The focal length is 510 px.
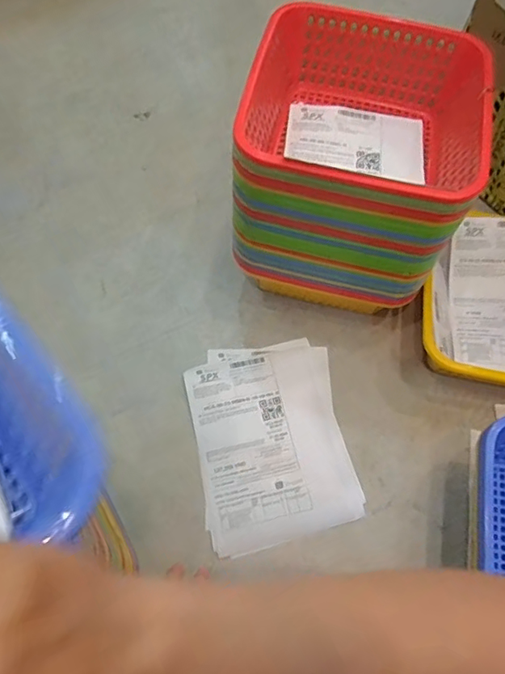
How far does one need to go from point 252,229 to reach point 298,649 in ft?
1.27

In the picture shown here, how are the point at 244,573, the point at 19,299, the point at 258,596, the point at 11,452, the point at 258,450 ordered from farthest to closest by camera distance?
the point at 19,299 → the point at 258,450 → the point at 244,573 → the point at 11,452 → the point at 258,596

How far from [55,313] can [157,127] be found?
0.35m

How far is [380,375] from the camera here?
24.29 inches

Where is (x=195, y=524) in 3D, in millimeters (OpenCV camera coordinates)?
(-59, 197, 540)

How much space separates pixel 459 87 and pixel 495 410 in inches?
14.54

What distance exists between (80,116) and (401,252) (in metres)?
0.58

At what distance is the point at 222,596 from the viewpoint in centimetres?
21.4

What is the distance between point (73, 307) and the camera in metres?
0.65

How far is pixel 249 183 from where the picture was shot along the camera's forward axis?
0.46 m

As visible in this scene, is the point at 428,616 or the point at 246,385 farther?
the point at 246,385

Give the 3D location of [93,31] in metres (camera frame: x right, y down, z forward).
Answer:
(-0.281, -0.540, 0.899)

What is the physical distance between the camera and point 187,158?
0.78 meters

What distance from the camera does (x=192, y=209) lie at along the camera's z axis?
2.418 ft

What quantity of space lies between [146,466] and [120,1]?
2.885 feet

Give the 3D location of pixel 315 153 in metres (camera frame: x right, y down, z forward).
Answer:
(0.066, -0.192, 0.525)

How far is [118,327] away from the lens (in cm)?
63.9

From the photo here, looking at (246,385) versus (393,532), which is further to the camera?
(246,385)

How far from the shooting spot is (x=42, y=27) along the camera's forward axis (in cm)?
90.7

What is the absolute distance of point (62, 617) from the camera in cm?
17.6

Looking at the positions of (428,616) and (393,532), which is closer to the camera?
(428,616)

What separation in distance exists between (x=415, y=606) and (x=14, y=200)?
2.314ft

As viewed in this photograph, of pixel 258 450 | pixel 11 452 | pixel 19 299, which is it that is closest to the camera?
pixel 11 452
